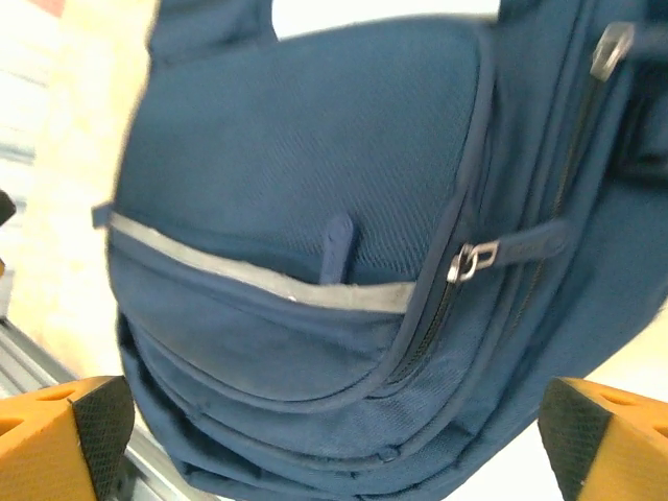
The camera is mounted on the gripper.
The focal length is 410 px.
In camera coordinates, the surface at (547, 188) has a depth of 14.3 cm.
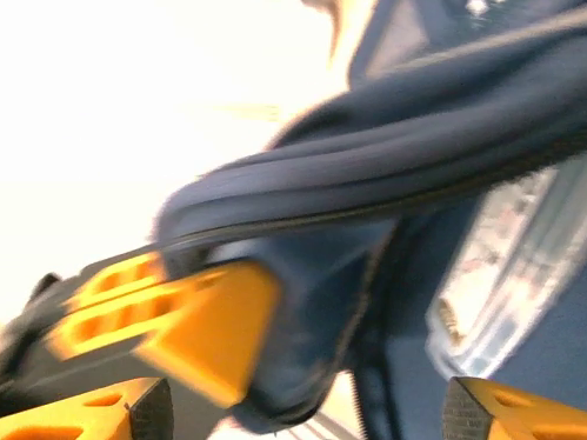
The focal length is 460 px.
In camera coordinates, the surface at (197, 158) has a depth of 76.9 cm.
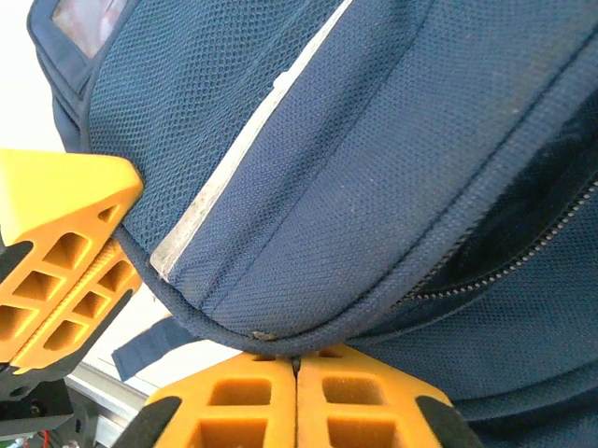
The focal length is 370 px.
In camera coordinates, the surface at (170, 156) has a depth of 10.8 cm.
